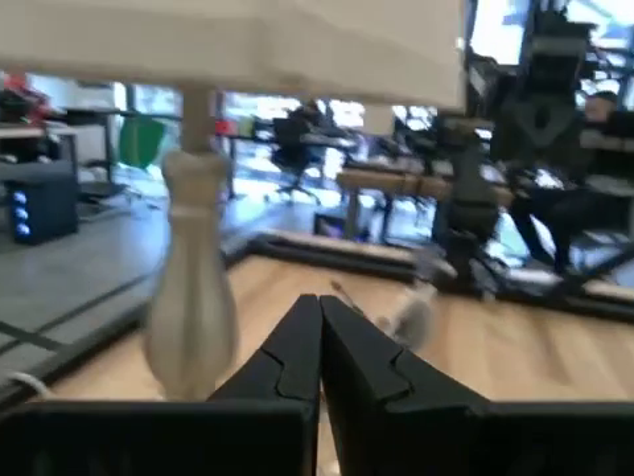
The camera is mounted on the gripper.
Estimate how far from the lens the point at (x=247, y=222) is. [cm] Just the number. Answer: 389.8
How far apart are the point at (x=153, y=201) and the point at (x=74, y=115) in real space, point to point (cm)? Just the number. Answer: 113.1
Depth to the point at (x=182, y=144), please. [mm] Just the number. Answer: 220
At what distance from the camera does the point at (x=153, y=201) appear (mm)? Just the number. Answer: 4507
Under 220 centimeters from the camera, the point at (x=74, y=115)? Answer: no
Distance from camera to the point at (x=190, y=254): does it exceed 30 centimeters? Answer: no
